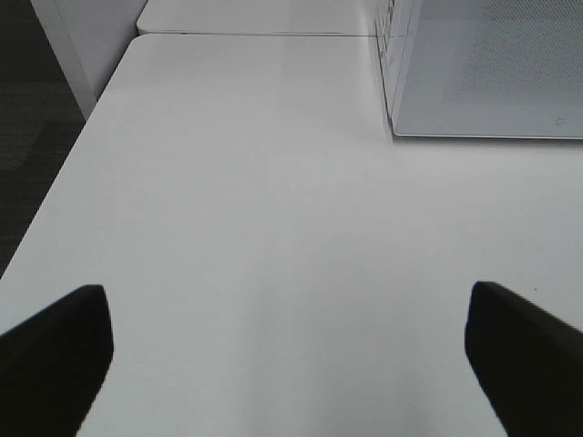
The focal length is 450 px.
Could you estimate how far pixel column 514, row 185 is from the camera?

About 457 millimetres from the camera.

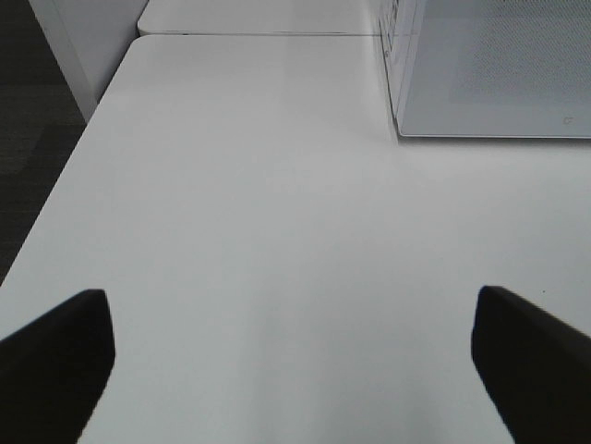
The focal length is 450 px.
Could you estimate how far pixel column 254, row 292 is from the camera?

About 401 millimetres from the camera.

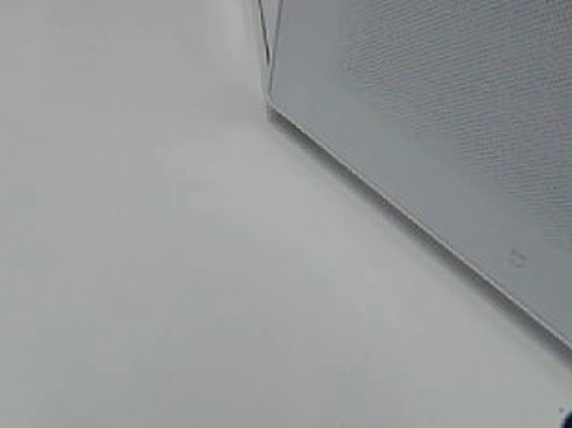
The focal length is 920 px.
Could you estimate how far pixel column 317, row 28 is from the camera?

About 474 millimetres from the camera.

